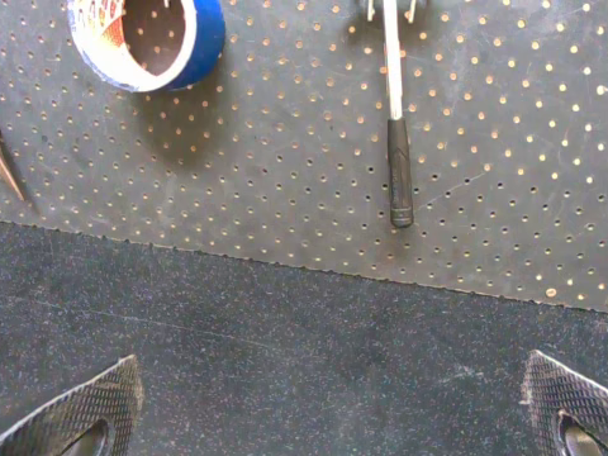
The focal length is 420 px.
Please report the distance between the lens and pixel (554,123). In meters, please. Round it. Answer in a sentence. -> I'd estimate 0.29 meters.
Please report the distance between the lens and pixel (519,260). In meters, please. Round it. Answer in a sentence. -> I'd estimate 0.34 meters.
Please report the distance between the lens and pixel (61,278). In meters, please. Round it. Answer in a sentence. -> I'd estimate 0.37 meters.
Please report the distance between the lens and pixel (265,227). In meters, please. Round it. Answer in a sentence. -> I'd estimate 0.39 meters.
